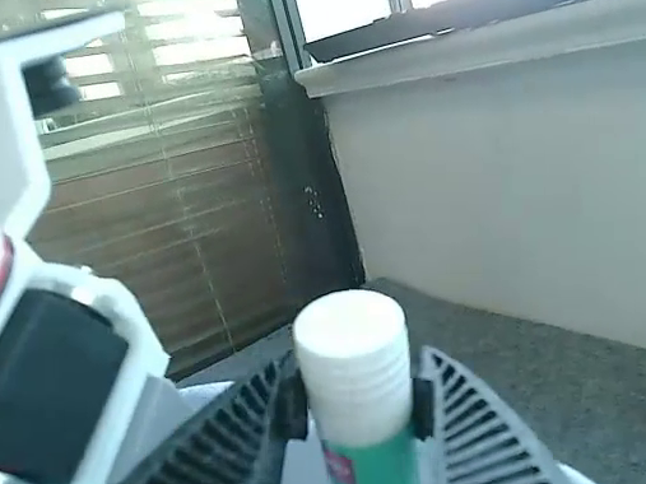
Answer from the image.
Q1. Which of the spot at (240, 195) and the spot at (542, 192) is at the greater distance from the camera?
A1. spot at (240, 195)

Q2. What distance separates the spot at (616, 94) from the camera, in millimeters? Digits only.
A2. 422

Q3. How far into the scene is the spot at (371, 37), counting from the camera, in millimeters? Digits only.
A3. 619

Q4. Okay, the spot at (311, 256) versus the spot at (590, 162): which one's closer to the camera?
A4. spot at (590, 162)

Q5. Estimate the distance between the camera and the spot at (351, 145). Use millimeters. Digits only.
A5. 731

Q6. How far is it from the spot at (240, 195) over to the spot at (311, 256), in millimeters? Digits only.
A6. 126

